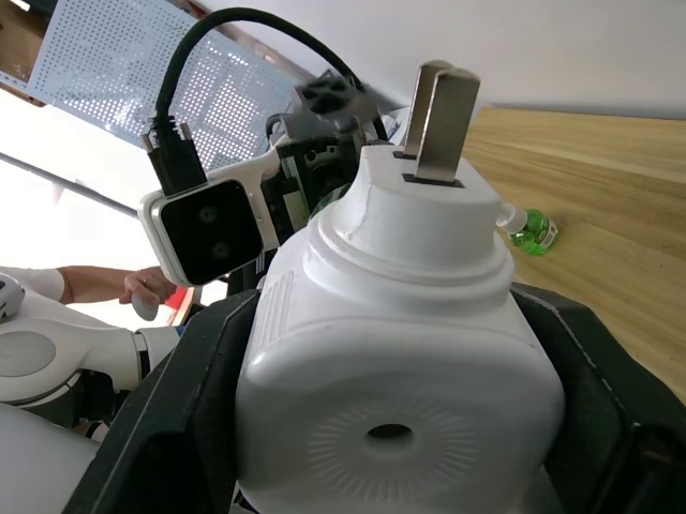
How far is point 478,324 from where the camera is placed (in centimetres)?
6.7

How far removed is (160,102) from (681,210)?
0.409m

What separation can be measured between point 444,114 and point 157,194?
0.149 m

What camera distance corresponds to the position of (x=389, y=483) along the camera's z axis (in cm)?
7.9

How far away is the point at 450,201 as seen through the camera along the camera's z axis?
0.062 metres

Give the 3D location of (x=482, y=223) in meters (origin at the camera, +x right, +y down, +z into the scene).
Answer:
(0.022, -0.005, 0.065)

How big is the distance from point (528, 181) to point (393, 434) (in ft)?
1.727

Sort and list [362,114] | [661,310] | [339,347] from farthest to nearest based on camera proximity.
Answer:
[661,310]
[362,114]
[339,347]

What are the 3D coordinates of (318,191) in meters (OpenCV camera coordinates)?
(-0.011, -0.029, 0.187)

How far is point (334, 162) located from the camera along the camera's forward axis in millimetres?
186

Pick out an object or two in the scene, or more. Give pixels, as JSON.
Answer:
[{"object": "white cap", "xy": [511, 218]}]

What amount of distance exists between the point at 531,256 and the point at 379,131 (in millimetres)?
355

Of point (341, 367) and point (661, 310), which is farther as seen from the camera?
point (661, 310)

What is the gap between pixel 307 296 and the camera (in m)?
0.071

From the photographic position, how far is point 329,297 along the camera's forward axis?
0.069 metres

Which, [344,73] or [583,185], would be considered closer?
[344,73]

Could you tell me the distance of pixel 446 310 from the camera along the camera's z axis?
0.217ft

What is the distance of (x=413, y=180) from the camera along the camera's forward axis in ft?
0.228
